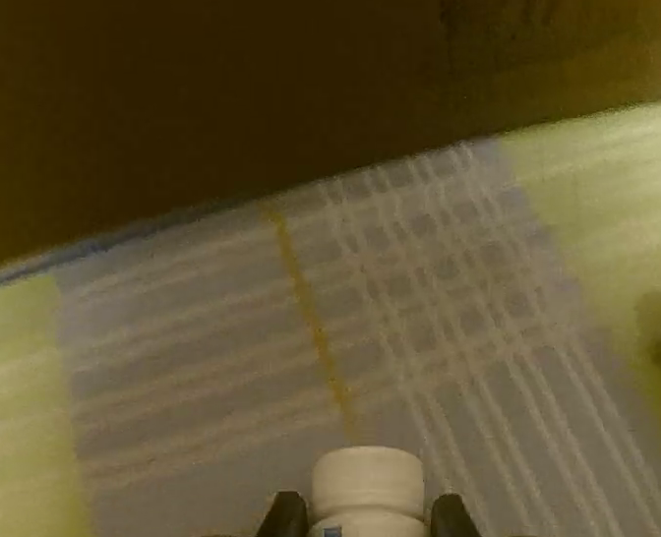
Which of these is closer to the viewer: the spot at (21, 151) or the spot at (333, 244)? the spot at (21, 151)
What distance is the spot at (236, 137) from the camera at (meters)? 0.20 m
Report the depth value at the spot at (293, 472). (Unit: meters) 0.18 m
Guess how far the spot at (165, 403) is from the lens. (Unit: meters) 0.19 m
